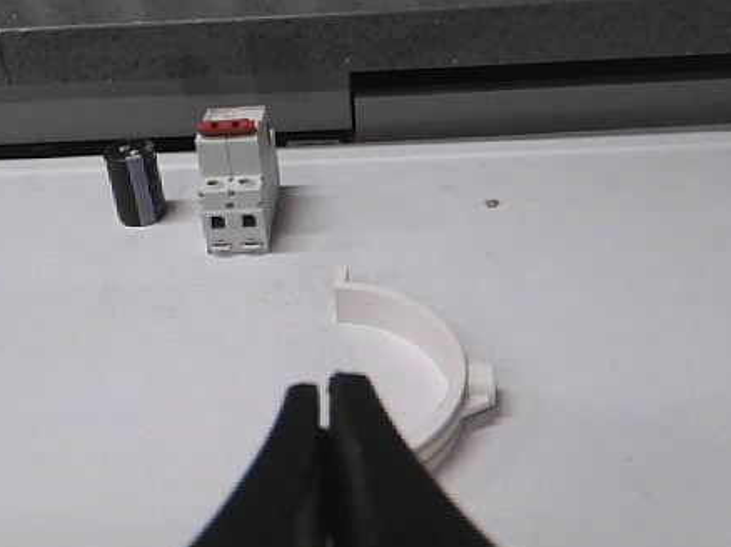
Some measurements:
Which half of the photo should I crop off to remove the dark cylinder located at <131, 159>, right or left?
Answer:
Left.
To push the white breaker off the nearer of the photo's left and right edges, which side of it do I poke, right or left?
Answer:
Right.
With x increasing rightward, is the step dx from the white breaker to the image centre positive?
Answer:
Yes.
From the camera's perspective, should a hand pushing the dark cylinder located at <131, 159> sideways away from the gripper start on its right or left side?
Answer:
Right.
